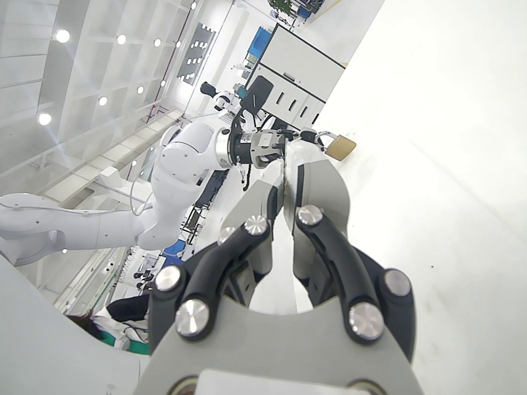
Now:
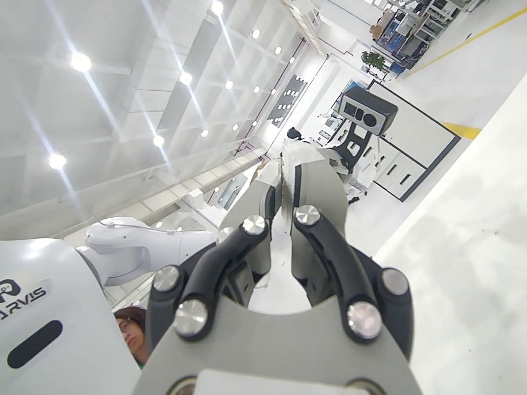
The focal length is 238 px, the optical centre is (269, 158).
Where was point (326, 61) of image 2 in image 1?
[232, 6]
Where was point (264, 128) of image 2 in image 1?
[175, 88]
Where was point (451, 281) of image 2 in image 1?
hidden
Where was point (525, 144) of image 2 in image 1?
[373, 62]
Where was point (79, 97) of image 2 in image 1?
out of view
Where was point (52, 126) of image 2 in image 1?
out of view
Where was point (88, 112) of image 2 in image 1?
out of view
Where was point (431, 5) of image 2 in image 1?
out of view
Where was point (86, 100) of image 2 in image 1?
out of view
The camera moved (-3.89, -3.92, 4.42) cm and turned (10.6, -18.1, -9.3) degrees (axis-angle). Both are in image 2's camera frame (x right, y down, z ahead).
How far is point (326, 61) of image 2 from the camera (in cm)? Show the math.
Same point in image 1: (232, 6)
Lens distortion: small
Corrected for the turn = (232, 6) rotated by (-10.6, 18.1, 9.3) degrees = (328, 63)
Disparity in x = 328 - 326 = 2 px, too small to triangulate
Depth by eye ≈ 716.1 cm
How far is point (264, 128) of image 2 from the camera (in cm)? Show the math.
Same point in image 1: (175, 88)
Lens distortion: small
Corrected for the turn = (175, 88) rotated by (-10.6, 18.1, 9.3) degrees = (264, 130)
Disparity in y = 130 - 128 = 2 px, too small to triangulate
Depth by eye ≈ 791.5 cm
